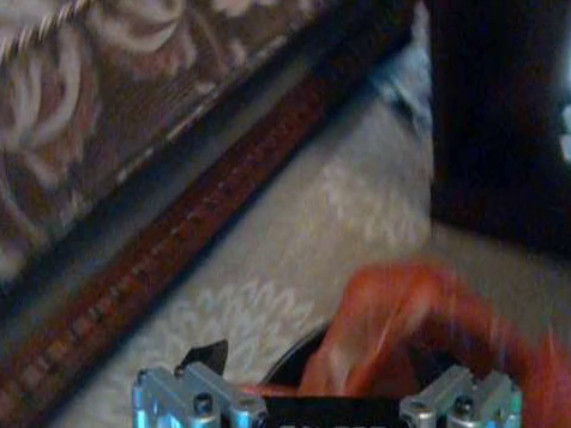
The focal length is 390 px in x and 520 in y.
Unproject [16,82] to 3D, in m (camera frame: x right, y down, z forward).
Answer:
(-0.306, -0.113, 0.455)

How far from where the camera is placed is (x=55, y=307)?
23.08 inches

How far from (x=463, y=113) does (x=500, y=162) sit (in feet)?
0.27

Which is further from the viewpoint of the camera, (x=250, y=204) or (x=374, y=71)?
(x=374, y=71)

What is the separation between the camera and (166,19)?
567 mm

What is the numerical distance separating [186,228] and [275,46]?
295mm

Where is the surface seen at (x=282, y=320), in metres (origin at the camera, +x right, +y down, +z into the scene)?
(-0.004, 0.140, 0.683)

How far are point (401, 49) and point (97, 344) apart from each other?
3.580 ft

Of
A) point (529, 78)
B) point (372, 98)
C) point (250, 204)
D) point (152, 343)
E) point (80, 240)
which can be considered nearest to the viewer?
point (529, 78)

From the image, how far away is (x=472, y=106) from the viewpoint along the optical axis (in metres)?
0.59

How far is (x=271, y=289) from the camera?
2.434 feet

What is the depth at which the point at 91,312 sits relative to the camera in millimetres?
619

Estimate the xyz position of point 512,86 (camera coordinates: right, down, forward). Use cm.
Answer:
(32.6, -13.7, 54.5)

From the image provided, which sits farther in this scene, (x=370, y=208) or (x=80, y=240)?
(x=370, y=208)

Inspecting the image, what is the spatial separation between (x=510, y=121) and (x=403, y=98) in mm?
526

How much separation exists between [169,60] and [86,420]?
1.536ft

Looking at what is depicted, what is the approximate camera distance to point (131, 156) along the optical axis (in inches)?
21.46

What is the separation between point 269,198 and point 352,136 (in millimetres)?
262

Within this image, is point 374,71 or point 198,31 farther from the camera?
point 374,71

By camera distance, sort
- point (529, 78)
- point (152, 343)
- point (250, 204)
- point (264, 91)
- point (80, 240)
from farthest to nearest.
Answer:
point (250, 204), point (264, 91), point (152, 343), point (80, 240), point (529, 78)

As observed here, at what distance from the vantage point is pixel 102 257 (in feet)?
2.07

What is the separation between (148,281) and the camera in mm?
680

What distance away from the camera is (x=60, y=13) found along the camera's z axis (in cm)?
48.6
